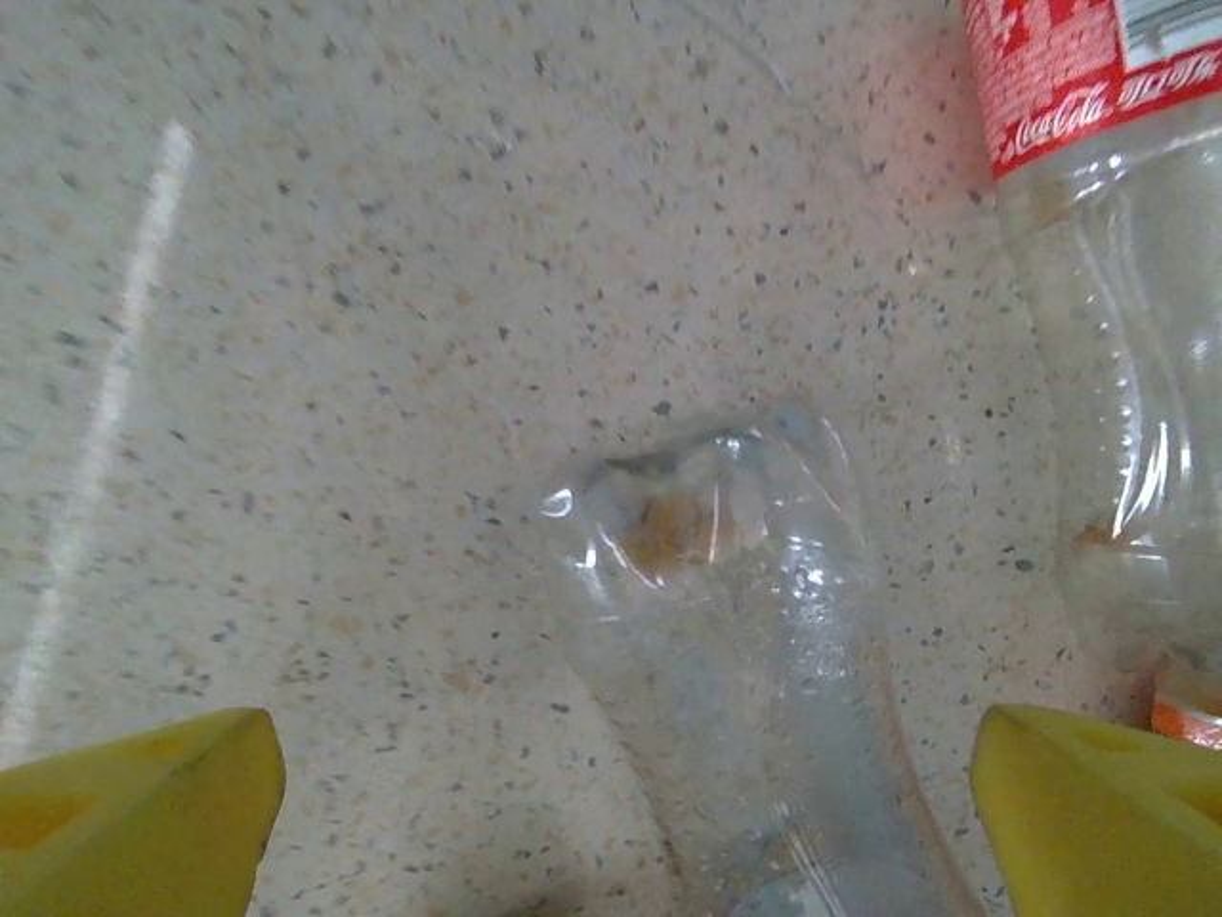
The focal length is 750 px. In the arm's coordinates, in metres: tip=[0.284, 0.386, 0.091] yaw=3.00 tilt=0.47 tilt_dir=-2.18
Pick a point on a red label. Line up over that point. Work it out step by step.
Red label: at (1066, 67)
Spot straight below the gripper: (545, 604)
Offset right in the image ≈ 0.095 m
Offset up in the image ≈ 0.106 m
Image right, in the arm's axes = (cos(yaw), sin(yaw)) = (cos(3.00), sin(3.00)) = (-0.990, 0.141)
Image up, in the arm's axes = (-sin(yaw), cos(yaw)) = (-0.141, -0.990)
Move = offset right × image right + offset up × image up = 0.095 × (-0.990, 0.141) + 0.106 × (-0.141, -0.990) = (-0.109, -0.092) m
Target = tip + move = (0.284, 0.386) + (-0.109, -0.092) = (0.175, 0.294) m
Distance to move = √((-0.109)² + (-0.092)²) = 0.143 m
Lined up before the move (within 0.02 m)? 0.143 ≥ 0.02, so no
